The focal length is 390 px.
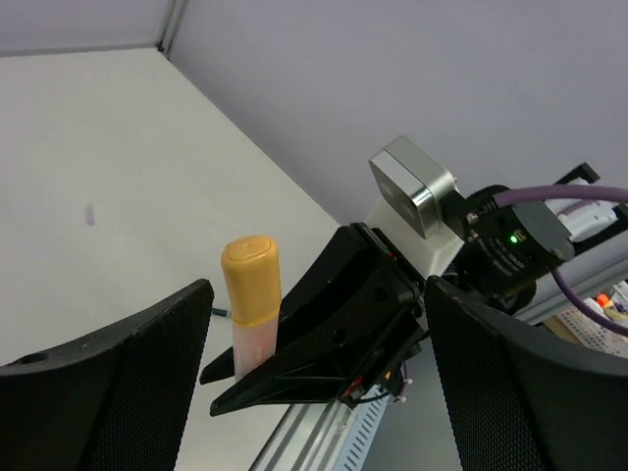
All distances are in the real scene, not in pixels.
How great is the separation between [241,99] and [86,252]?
0.53m

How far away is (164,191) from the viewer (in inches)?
24.81

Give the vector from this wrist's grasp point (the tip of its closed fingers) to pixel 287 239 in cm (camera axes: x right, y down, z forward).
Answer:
(-5.7, -1.3, 57.6)

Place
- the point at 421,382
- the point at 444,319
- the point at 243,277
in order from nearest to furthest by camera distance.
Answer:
the point at 444,319 < the point at 243,277 < the point at 421,382

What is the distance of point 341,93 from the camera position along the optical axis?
0.78m

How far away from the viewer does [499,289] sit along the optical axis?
0.799 feet

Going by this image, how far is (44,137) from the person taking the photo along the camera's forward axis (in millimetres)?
565

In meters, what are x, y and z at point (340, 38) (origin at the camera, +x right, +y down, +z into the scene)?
(0.039, -0.379, 0.732)

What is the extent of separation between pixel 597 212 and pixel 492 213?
1.052 ft

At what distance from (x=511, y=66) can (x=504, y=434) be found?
2.281ft

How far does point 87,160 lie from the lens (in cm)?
58.2

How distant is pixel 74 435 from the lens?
68 millimetres

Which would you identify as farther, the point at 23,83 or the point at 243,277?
the point at 23,83

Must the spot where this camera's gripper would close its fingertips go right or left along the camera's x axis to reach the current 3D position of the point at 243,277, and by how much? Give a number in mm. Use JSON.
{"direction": "left", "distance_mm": 28}

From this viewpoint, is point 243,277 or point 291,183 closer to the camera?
point 243,277

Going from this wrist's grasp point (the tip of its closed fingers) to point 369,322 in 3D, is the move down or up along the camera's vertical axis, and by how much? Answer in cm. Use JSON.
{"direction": "down", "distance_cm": 2.5}

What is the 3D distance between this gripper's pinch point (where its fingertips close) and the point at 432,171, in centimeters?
7.9

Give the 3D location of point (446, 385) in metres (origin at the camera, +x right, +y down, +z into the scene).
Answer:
(0.041, 0.047, 0.122)

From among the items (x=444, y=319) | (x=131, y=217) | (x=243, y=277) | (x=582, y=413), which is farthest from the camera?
(x=131, y=217)

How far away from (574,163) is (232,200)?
0.60m

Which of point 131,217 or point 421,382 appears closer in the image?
point 131,217

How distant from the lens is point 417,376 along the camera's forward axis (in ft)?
2.31

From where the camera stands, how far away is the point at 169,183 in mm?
646

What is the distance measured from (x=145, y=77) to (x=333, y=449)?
0.76 meters

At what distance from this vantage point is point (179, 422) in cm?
11.6

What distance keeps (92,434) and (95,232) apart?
1.716ft

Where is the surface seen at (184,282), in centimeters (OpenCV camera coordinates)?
(-19.4, 6.5, 55.4)
